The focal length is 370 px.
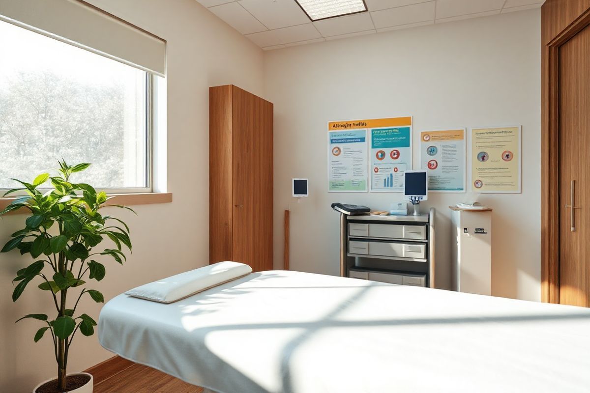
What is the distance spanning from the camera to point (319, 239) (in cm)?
388

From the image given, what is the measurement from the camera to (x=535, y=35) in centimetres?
314

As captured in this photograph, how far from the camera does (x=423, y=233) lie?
3156 millimetres

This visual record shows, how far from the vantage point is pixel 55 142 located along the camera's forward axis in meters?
2.09

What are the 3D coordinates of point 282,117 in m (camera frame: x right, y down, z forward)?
(-0.14, -0.87, 4.02)

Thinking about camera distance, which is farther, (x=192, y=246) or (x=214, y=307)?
(x=192, y=246)

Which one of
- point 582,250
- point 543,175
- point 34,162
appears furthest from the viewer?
point 543,175

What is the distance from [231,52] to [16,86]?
1.98 meters

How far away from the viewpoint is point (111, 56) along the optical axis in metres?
2.31

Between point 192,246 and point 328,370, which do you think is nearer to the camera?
point 328,370

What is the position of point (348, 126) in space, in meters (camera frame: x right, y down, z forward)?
(0.55, -0.72, 3.74)

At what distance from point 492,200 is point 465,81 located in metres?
1.11

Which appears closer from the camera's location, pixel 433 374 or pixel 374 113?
pixel 433 374

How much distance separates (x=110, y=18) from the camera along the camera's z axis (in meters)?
2.27

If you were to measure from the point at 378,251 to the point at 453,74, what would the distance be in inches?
69.9

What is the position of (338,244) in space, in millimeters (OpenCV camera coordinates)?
(446, 502, 3803)

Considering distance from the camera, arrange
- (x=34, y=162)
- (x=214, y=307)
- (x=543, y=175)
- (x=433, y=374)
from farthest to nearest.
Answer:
(x=543, y=175), (x=34, y=162), (x=214, y=307), (x=433, y=374)

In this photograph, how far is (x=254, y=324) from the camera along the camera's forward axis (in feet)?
4.44

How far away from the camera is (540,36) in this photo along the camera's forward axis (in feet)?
10.3

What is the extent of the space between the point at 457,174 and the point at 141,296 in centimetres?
287

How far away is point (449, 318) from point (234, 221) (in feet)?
6.80

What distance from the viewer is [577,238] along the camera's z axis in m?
2.63

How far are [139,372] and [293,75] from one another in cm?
309
